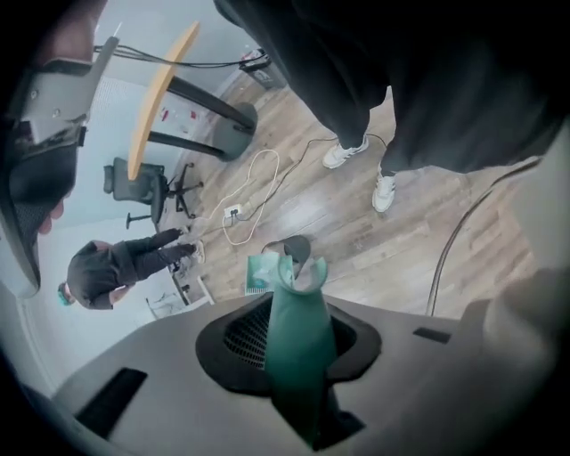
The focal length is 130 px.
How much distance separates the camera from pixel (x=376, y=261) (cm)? 67.9
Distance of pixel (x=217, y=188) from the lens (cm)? 114.9
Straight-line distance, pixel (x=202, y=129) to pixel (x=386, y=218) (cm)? 189.9
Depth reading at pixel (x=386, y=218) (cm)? 62.8
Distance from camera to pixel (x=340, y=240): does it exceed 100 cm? No
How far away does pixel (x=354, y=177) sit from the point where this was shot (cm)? 67.0
